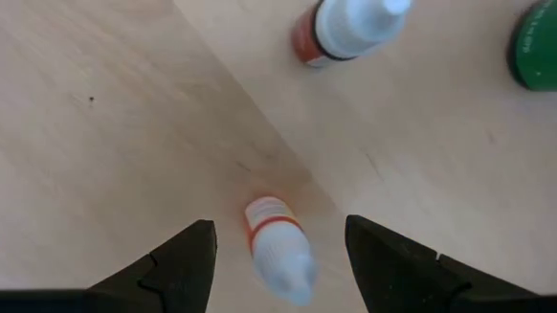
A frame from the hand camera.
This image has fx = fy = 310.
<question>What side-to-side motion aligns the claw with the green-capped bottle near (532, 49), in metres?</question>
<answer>right by 0.092</answer>
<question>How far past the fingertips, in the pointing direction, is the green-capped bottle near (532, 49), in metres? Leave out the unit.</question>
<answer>0.026</answer>
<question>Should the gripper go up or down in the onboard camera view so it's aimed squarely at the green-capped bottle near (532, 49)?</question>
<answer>up</answer>
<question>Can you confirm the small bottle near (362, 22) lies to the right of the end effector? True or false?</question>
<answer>true</answer>
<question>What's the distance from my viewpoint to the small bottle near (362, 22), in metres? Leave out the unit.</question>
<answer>0.074</answer>
